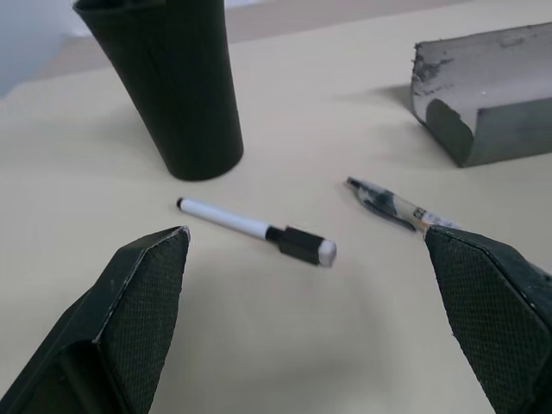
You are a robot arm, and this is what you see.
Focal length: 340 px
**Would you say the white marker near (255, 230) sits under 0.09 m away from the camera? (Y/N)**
N

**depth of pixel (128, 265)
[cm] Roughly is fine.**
It's about 7 cm away.

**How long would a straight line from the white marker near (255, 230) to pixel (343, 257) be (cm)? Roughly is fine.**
My estimate is 5 cm.

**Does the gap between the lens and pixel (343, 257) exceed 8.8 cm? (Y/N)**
Y

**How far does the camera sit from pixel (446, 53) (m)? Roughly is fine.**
Roughly 0.26 m from the viewpoint.

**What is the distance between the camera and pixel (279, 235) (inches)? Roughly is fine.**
7 in from the camera.

